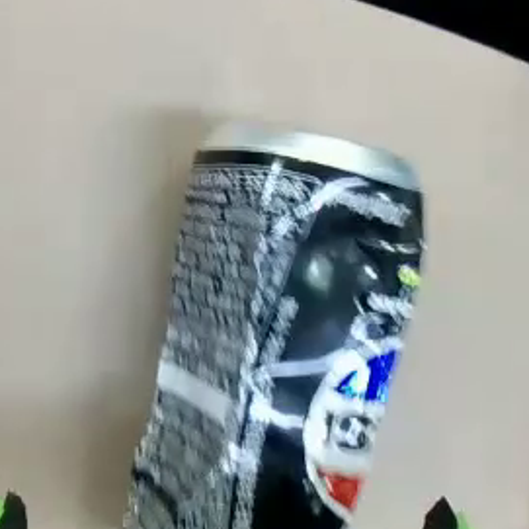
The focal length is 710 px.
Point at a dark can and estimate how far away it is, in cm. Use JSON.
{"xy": [297, 256], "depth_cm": 13.4}
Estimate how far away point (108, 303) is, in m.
0.17
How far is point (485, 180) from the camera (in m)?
0.20
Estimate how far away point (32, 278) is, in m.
0.16
